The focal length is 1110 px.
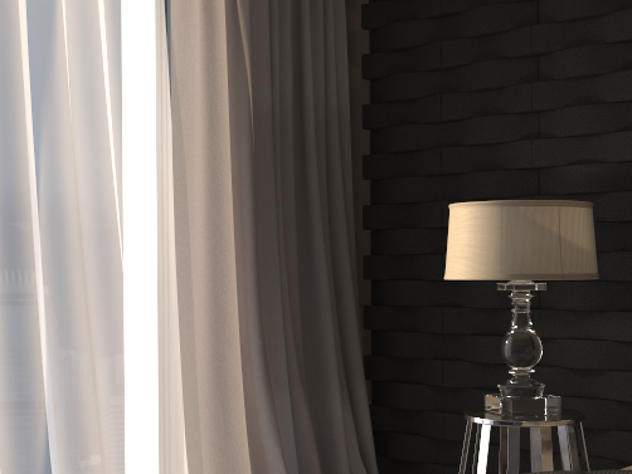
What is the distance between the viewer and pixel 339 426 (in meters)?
4.11

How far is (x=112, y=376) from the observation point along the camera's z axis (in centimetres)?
349

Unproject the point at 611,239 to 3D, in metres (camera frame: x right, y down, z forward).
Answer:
(0.99, 0.01, 3.65)

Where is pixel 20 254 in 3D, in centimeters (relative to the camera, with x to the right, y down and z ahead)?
(-83, 5, 317)

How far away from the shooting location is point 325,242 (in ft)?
14.1

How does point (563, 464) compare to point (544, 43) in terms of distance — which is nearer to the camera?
point (563, 464)

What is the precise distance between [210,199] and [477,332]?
3.56ft

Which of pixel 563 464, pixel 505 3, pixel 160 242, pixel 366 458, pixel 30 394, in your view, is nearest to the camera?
pixel 30 394

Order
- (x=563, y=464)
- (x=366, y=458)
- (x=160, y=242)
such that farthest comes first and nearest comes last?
(x=366, y=458), (x=160, y=242), (x=563, y=464)

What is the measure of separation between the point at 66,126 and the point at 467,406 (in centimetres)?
176

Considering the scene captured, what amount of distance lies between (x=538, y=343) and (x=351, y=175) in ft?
4.66

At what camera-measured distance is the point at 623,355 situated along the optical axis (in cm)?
362

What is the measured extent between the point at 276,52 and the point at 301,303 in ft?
3.11

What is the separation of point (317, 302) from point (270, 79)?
2.76ft

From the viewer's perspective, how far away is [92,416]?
133 inches

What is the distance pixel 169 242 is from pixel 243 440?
0.73 meters

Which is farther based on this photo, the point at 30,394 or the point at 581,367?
the point at 581,367

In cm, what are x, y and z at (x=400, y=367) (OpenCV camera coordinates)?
(33, 51, 430)

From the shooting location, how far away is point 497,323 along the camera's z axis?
398 cm

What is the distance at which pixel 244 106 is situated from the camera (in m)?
3.90

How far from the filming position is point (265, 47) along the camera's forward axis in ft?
13.3

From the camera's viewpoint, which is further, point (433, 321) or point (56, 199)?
point (433, 321)

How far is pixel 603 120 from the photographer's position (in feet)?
12.0
